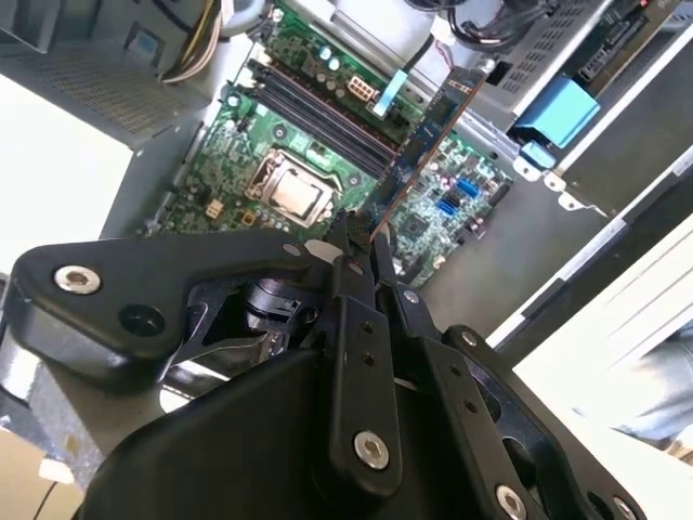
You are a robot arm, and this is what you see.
**Question:** camera to the point at <434, 112> longer than camera to the point at <310, 457>? (yes/no)
**Answer:** yes

**Question:** Give the depth of the point at <234, 495> relative to the camera. Report lengths in cm.
**Answer:** 5 cm

**Question:** Guess how far the point at <396, 451> is from the lens. Report lengths in cm.
**Answer:** 7 cm

**Question:** Compute the depth of the point at <401, 389> in camera coordinates. Report lengths in cm.
**Answer:** 9 cm

**Question:** Checking: how far is the point at <417, 229> from my camera right now in cm?
**Answer:** 40 cm

